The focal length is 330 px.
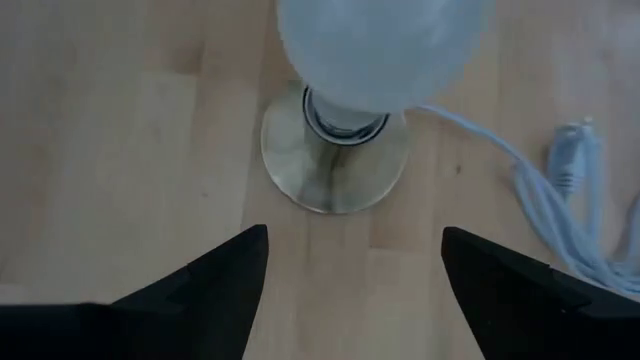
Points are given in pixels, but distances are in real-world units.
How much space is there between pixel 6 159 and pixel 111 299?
0.12 m

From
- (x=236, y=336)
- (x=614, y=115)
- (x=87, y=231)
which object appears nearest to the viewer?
(x=236, y=336)

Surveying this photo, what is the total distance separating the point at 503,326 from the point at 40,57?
0.994 ft

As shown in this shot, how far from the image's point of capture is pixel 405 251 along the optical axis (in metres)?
0.22

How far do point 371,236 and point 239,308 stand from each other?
0.14m

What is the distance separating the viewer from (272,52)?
0.756 feet

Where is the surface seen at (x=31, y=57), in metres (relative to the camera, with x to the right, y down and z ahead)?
(-0.200, -0.085, 0.222)

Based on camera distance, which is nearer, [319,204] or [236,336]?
[236,336]

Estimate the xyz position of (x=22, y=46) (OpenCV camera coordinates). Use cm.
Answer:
(-20.7, -9.3, 22.3)

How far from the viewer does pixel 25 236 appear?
0.20 m

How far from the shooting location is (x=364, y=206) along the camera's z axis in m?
0.22

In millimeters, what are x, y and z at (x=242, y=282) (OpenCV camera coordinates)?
(-21, 26, 85)

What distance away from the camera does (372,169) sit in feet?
0.73

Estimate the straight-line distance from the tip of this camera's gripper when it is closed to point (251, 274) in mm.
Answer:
36

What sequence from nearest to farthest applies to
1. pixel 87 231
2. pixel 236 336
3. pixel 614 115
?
pixel 236 336
pixel 87 231
pixel 614 115

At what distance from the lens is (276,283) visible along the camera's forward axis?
0.687ft

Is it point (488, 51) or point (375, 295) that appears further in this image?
point (488, 51)

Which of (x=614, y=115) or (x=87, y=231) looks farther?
(x=614, y=115)

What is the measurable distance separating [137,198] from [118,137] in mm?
44

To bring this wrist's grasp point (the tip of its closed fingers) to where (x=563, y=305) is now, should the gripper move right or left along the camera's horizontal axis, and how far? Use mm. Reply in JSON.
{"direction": "right", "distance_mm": 34}

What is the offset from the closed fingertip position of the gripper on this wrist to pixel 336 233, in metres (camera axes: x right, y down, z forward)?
(-0.002, 0.015, 0.107)

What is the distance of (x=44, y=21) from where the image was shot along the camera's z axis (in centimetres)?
22.6

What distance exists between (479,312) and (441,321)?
142 mm

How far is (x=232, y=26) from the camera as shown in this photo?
232mm

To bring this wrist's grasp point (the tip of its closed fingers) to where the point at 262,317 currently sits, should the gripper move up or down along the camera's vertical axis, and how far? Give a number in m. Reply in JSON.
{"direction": "down", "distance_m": 0.067}

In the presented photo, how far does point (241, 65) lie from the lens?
0.23 meters

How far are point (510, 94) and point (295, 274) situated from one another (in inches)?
7.80
